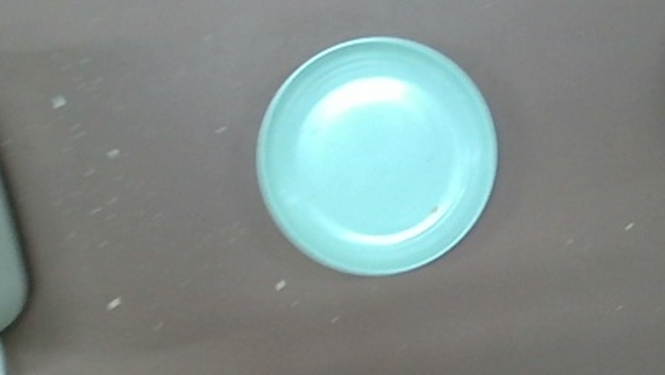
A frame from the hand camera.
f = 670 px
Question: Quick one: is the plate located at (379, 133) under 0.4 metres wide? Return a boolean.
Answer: True

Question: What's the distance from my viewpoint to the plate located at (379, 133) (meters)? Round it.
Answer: Close to 0.58 metres.

